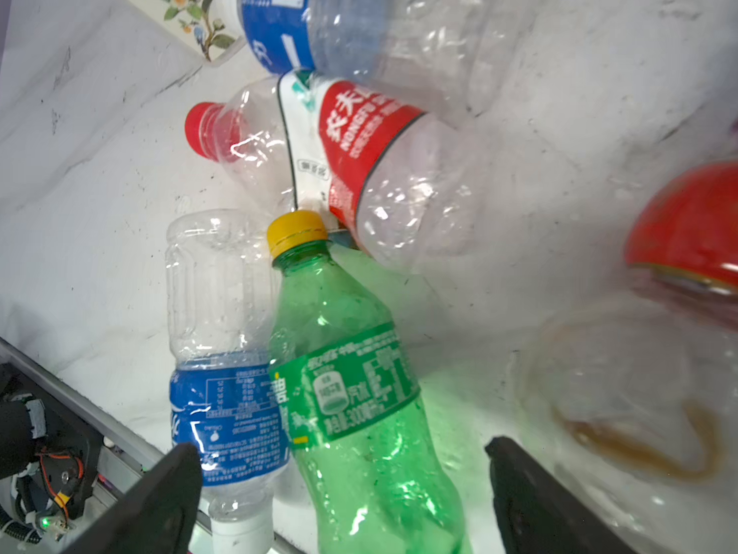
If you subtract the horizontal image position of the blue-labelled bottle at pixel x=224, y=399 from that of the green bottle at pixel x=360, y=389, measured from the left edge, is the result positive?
yes
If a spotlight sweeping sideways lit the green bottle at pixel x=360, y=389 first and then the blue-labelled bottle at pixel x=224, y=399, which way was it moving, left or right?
left
